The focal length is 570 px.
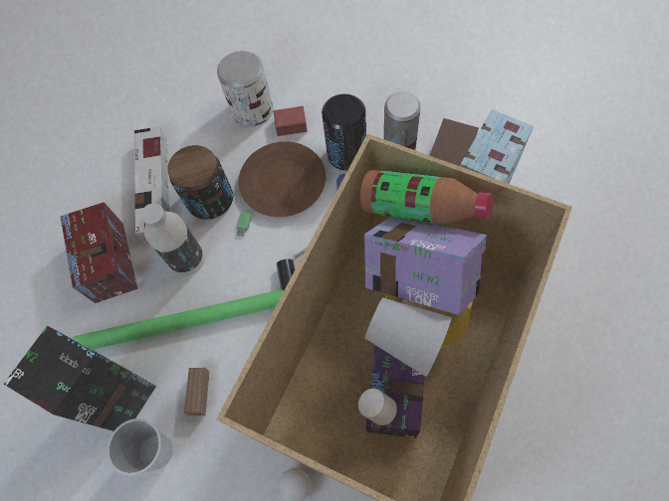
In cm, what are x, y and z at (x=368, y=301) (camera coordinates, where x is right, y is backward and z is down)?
(5.1, -85.4, 7.7)

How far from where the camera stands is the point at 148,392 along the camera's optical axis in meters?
0.81

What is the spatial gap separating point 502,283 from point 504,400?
1.003 feet

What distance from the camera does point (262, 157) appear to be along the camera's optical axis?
959 millimetres

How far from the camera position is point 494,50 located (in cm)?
103.6

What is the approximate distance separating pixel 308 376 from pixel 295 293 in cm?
20.0

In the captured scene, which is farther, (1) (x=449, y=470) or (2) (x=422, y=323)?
(1) (x=449, y=470)

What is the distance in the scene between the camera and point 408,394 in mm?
714

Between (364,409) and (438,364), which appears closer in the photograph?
(364,409)

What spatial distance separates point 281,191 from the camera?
93.8cm

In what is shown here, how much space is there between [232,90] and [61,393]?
514 millimetres

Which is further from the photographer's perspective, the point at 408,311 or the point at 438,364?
the point at 438,364

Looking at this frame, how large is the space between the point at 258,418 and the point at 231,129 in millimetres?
510

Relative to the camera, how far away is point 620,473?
2.427 ft

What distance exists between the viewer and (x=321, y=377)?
32.00 inches

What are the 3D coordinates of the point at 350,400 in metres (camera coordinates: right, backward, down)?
(0.023, -0.797, 0.209)

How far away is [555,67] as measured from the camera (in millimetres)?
1012
